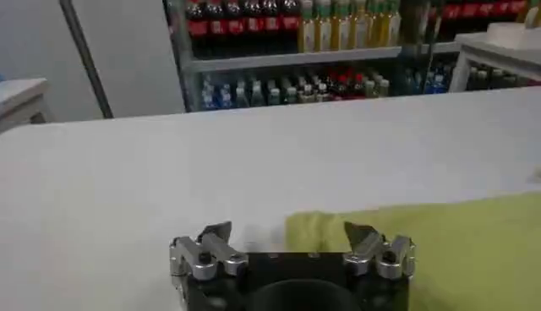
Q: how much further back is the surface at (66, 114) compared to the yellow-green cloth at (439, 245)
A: About 1.471 metres
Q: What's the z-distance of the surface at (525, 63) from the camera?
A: About 0.806 metres
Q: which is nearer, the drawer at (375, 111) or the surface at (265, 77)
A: Not in this picture
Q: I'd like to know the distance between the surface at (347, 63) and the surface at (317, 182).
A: About 1.179 metres
